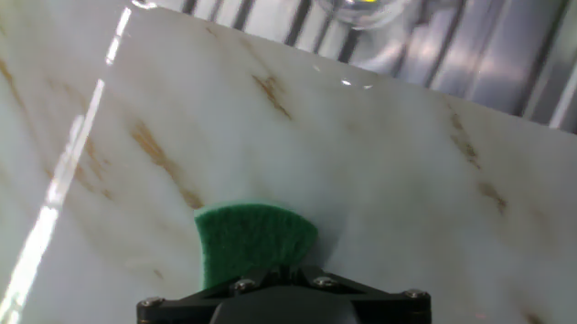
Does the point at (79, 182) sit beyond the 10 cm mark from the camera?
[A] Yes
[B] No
A
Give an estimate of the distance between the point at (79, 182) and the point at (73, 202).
1.5 cm
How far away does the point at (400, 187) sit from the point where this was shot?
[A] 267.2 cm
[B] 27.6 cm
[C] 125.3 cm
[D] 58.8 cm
B
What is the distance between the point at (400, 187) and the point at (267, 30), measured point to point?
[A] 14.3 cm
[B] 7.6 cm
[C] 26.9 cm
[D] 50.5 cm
A
